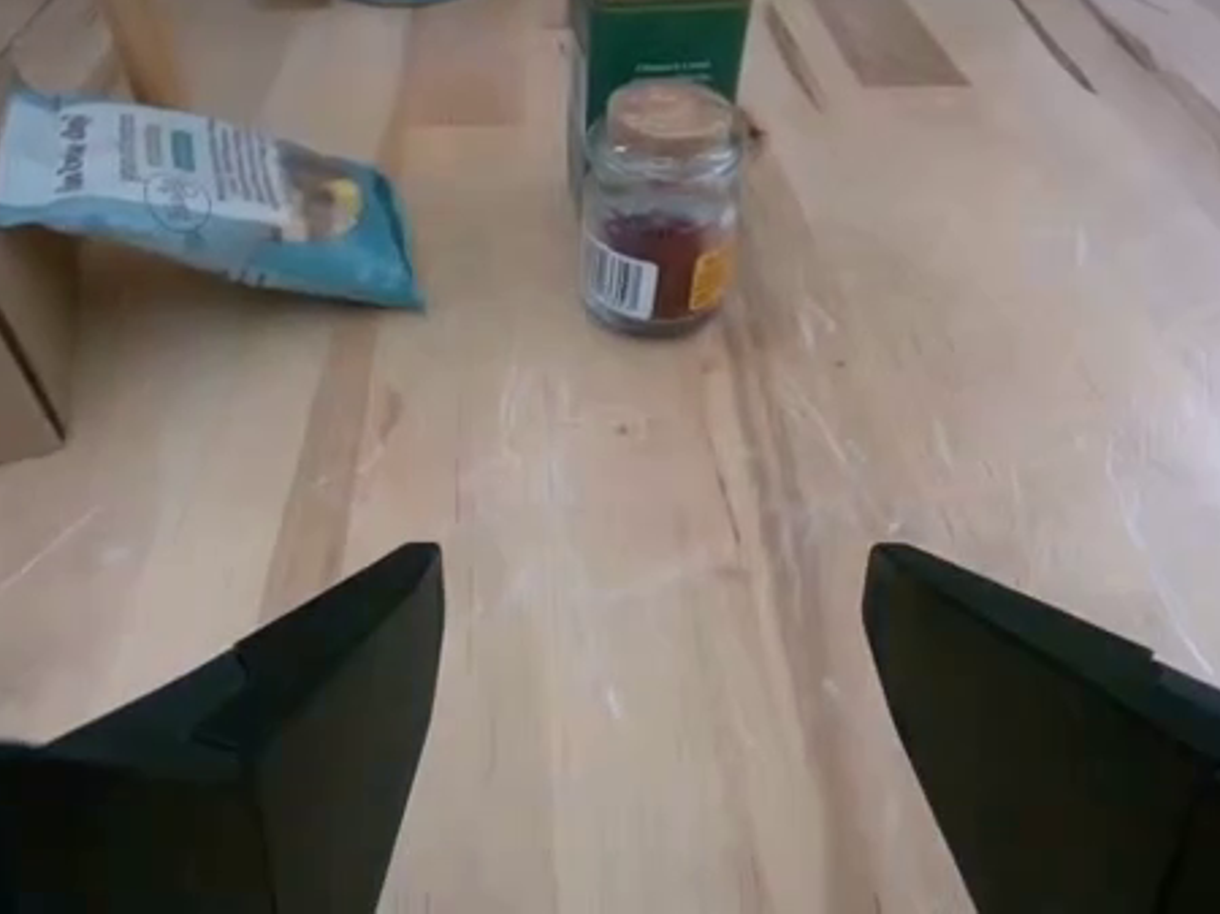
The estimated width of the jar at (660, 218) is 4 cm.
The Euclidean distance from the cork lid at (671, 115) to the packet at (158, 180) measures 13 cm.
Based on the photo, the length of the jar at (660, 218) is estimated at 6 cm.
